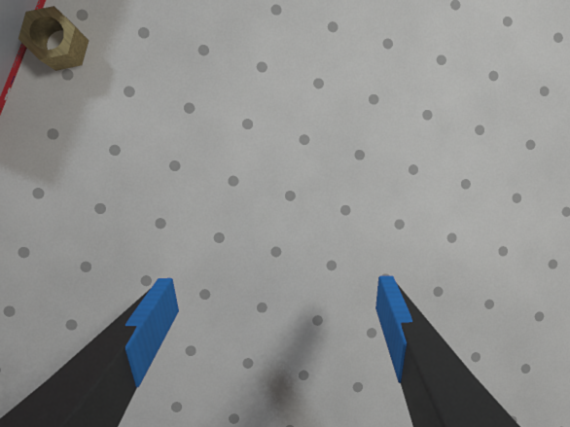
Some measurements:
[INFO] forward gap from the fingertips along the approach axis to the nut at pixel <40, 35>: 6cm
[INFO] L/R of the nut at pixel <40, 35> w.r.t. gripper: left
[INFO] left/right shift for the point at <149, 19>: 6cm left
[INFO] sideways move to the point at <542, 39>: 12cm right
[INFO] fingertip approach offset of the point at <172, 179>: 5cm
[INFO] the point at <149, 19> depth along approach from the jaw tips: 7cm
